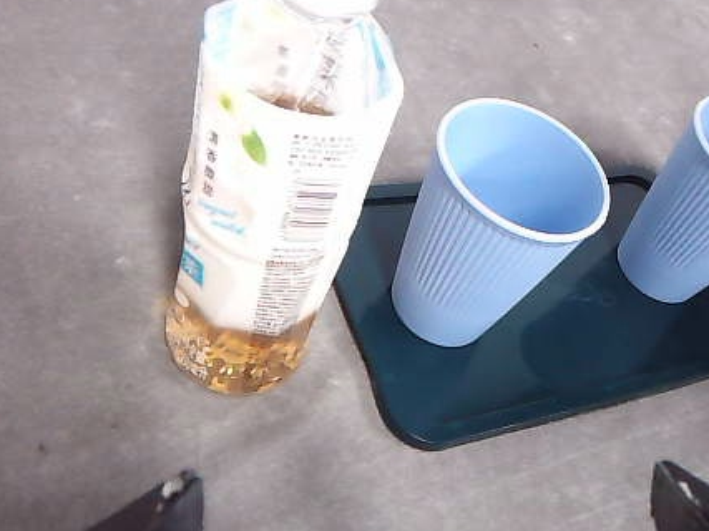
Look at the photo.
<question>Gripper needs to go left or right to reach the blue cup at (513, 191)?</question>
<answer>Easy: right.</answer>
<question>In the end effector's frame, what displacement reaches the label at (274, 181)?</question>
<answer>The hand-frame displacement from the fingertips to the label at (274, 181) is 4.8 centimeters to the left, 2.7 centimeters up and 12.5 centimeters forward.</answer>
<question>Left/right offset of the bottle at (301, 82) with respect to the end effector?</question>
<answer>For the bottle at (301, 82): 3.8 centimeters to the left.</answer>
